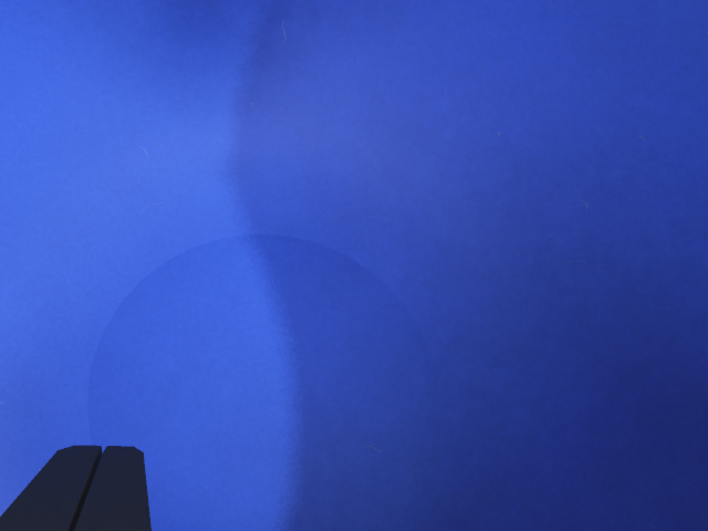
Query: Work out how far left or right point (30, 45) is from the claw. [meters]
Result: Probably 0.016m to the left.
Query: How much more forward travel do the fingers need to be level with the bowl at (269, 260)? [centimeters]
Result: 4.9cm forward.
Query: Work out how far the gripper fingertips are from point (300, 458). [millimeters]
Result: The gap is 54mm.
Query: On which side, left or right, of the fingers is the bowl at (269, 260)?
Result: Right, I think.
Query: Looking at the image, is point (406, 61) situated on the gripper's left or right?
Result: That's right.
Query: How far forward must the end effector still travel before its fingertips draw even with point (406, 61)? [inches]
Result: Estimated 1.8in.
